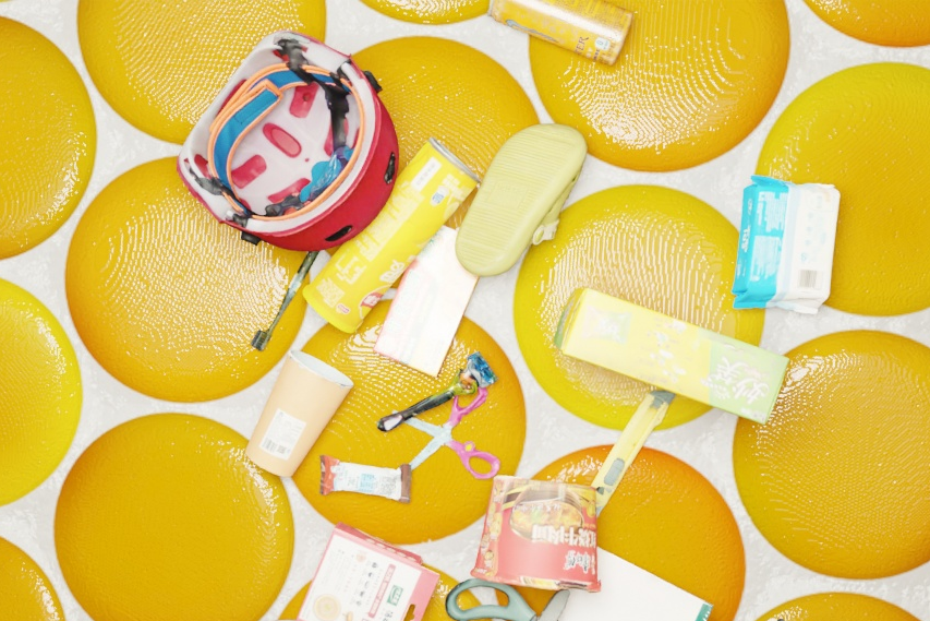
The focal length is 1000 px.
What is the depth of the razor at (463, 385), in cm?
108.1
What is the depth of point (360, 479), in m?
1.09
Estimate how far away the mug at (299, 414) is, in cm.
108.1
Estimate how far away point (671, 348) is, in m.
0.98
